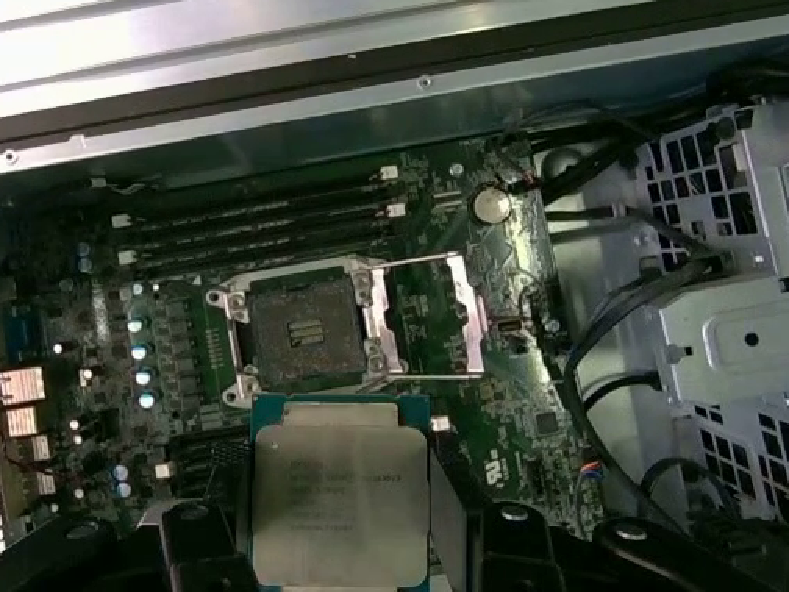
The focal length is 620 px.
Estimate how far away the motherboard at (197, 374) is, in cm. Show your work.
True size ≈ 30.2 cm
Endpoints: (0, 399), (564, 328)
Size in the image = sqrt((564 - 0)^2 + (399 - 328)^2) = 568 px
Distance = focal length * true size / size in the image = 620 * 30.2 / 568 = 33.0 cm
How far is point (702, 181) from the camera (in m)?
0.302
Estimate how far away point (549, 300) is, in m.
0.342
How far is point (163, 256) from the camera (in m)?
0.346
